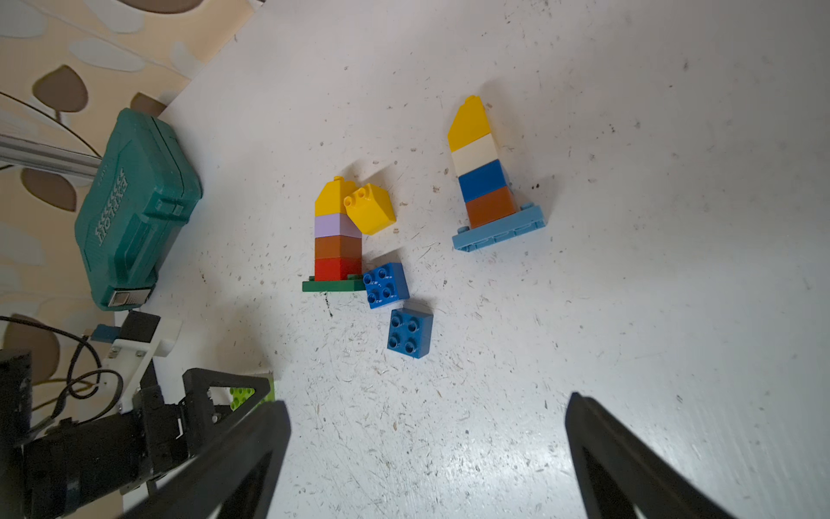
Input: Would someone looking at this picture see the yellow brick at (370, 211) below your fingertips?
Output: No.
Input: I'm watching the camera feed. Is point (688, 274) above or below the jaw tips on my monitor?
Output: Above.
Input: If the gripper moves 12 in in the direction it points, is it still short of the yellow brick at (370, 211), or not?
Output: No.
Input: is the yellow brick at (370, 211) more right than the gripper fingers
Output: No.
